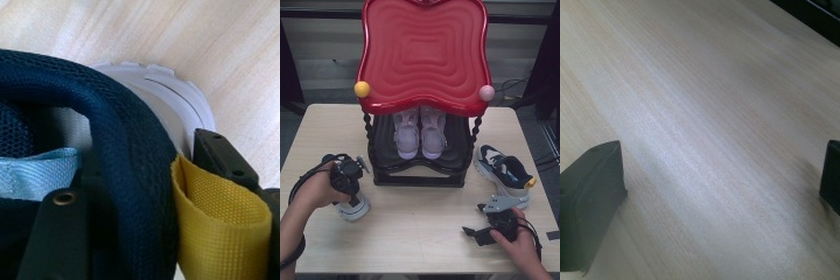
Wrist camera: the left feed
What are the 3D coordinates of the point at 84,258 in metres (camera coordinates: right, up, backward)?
(-0.011, -0.023, -0.056)

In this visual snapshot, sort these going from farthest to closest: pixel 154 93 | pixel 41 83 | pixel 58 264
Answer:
pixel 154 93 > pixel 41 83 > pixel 58 264

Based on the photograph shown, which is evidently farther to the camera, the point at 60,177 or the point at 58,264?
the point at 60,177

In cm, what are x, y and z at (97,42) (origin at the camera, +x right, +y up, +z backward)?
(-2.3, 5.2, -15.0)

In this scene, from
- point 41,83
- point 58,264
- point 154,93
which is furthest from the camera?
point 154,93

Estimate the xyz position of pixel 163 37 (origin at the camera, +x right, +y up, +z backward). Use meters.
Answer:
(0.012, 0.055, -0.152)

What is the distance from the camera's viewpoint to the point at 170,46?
0.153m

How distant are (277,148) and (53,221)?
0.144 metres

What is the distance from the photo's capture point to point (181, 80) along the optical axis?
6.10 inches

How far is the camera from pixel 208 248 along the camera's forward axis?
0.062 m

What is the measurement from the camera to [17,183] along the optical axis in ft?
0.309

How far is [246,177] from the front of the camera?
8.0 centimetres

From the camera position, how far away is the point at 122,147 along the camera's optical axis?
7.2cm

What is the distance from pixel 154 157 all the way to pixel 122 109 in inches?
0.60

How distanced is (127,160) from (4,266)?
37mm

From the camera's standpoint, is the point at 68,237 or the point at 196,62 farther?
the point at 196,62

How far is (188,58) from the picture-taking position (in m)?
0.155

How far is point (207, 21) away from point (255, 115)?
0.193ft

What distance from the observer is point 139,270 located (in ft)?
0.216

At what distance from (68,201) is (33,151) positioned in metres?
0.028

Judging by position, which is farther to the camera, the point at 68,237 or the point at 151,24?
the point at 151,24

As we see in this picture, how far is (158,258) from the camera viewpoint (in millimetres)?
66
